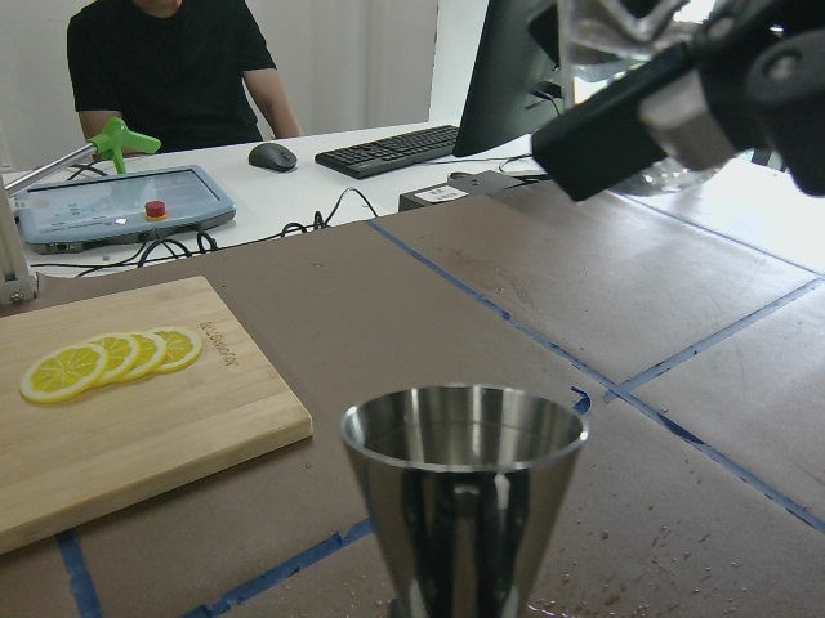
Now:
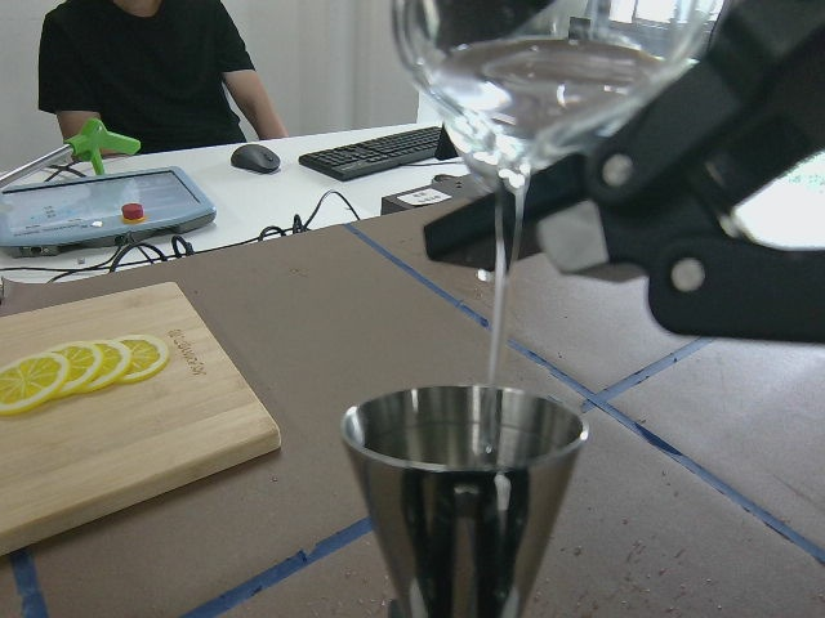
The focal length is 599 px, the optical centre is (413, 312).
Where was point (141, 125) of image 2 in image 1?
[161, 124]
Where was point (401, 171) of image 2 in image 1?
[416, 169]
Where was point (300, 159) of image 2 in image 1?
[317, 157]
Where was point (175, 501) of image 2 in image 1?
[213, 485]
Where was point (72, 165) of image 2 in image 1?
[94, 164]
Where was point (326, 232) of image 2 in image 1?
[347, 228]
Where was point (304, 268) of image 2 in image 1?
[328, 263]
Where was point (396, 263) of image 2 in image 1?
[417, 258]
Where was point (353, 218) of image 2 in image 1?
[372, 215]
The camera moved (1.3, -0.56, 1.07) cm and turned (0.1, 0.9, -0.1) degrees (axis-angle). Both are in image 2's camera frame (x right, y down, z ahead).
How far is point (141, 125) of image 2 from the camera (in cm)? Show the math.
Same point in image 1: (161, 124)
Lens distortion: small
Corrected for the turn = (161, 124) rotated by (-0.1, -0.9, 0.1) degrees = (150, 123)
Shift in x = 150 - 141 = 9 px, too small to triangulate
Depth by eye ≈ 147.3 cm
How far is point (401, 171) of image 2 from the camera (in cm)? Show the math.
Same point in image 1: (416, 169)
Lens distortion: small
Corrected for the turn = (416, 169) rotated by (-0.1, -0.9, 0.1) degrees = (407, 170)
Shift in x = 407 - 401 = 6 px, too small to triangulate
Depth by eye ≈ 126.3 cm
